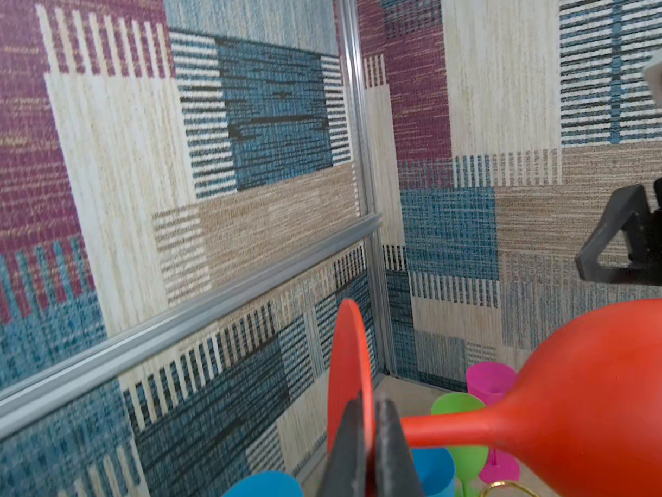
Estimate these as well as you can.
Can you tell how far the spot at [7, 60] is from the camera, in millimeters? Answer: About 367 millimeters.
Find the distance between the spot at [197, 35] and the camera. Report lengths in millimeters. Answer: Looks like 507 millimeters.
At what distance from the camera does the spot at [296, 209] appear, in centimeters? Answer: Roughly 70.5 centimeters from the viewpoint.
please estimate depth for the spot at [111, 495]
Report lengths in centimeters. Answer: About 50.4 centimeters.
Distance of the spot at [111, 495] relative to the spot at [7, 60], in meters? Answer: Roughly 0.467 meters.
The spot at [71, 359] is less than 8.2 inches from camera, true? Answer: no
